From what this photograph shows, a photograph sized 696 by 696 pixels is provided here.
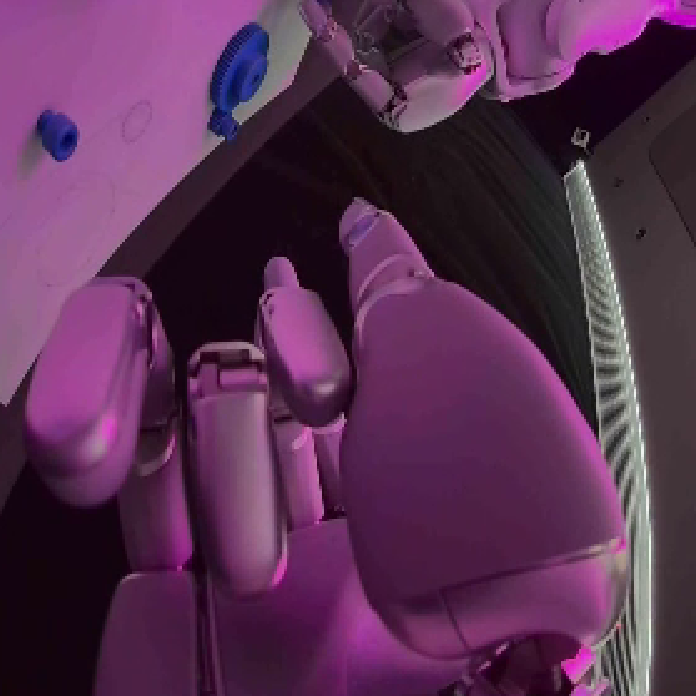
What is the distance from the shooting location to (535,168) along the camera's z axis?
2.136 metres

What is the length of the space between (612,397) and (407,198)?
1.499 meters

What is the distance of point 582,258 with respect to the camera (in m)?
2.157

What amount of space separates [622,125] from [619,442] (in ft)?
7.809

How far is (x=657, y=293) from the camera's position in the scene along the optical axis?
150.6 centimetres

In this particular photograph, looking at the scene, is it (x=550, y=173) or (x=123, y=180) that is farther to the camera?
(x=550, y=173)

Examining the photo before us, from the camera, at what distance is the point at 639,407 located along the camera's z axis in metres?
1.421

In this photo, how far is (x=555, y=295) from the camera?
165.0 cm

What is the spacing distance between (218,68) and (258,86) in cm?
4.7

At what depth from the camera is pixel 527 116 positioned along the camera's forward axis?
2378 millimetres

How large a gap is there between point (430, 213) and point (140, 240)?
1.091 metres

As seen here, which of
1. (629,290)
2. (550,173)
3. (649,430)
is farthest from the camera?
(550,173)

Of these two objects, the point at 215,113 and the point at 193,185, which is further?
the point at 193,185

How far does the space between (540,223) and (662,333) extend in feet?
3.093

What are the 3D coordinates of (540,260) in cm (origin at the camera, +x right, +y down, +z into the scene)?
(106.8, -38.2, 165.1)

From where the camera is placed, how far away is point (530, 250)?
1.609m

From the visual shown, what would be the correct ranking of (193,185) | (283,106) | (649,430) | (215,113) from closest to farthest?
(215,113)
(193,185)
(283,106)
(649,430)

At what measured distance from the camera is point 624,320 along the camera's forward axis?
5.514 ft

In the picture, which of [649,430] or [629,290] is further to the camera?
[629,290]

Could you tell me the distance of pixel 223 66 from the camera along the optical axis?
19.9cm

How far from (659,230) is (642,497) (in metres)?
1.441

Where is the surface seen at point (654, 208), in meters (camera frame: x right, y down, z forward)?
(2.153, -0.759, 1.652)

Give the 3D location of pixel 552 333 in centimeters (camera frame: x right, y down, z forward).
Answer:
(103.0, -4.8, 149.9)
